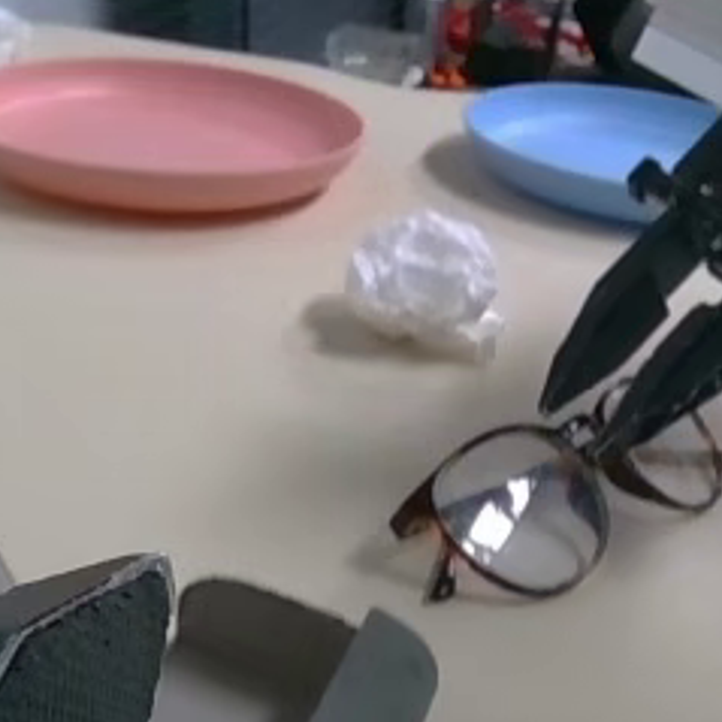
Prompt: how far is it the light blue plate at 530,125 to the white tissue at 424,276
(in inches)
Response: Around 11.8 inches

Prompt: The white tissue at 424,276: how wide (inches)?
Response: Around 2.2 inches

Prompt: How much distance separates the camera from the light blue plate (inches)?
Response: Around 26.6 inches

